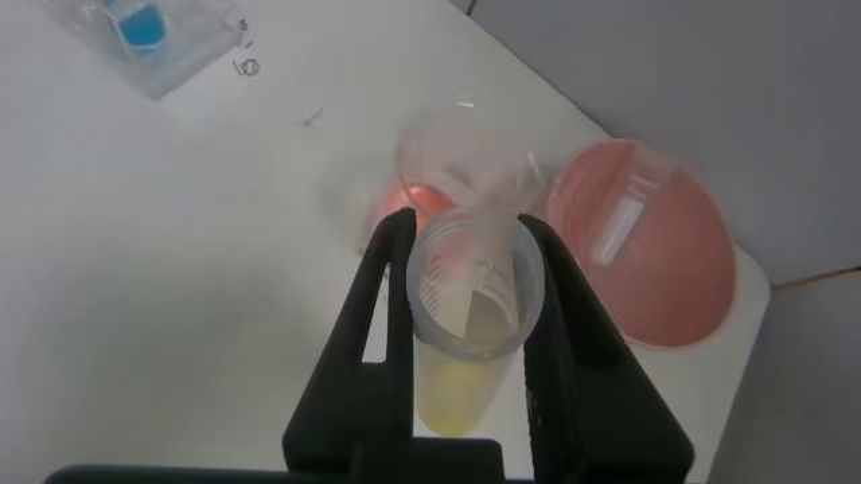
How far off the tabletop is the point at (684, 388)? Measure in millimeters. Its height is 0 millimeters.
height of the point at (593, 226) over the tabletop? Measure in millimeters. Its height is 25 millimeters.
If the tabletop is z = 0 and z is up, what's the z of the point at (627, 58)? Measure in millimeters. Its height is 68 millimeters.
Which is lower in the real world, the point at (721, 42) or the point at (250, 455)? The point at (250, 455) is lower.
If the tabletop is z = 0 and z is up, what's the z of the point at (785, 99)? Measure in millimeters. Its height is 119 millimeters.
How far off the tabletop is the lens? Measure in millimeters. It's 297 millimeters up.
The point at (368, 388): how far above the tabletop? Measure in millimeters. Its height is 222 millimeters.
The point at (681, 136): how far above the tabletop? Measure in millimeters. It's 46 millimeters up.
